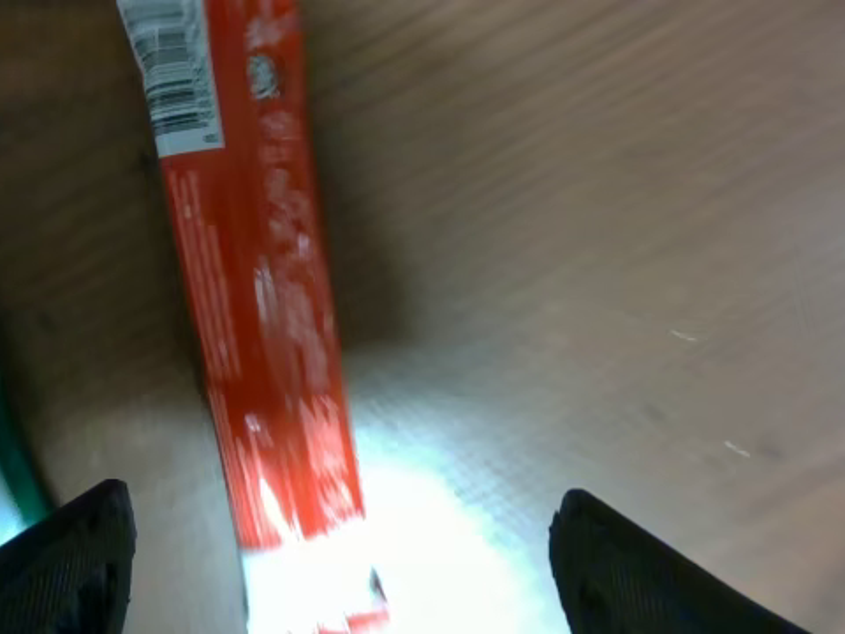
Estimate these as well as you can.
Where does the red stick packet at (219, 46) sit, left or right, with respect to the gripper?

Left

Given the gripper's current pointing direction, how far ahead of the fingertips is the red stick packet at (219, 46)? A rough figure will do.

Roughly 46 mm

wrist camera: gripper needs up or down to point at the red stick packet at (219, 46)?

Up

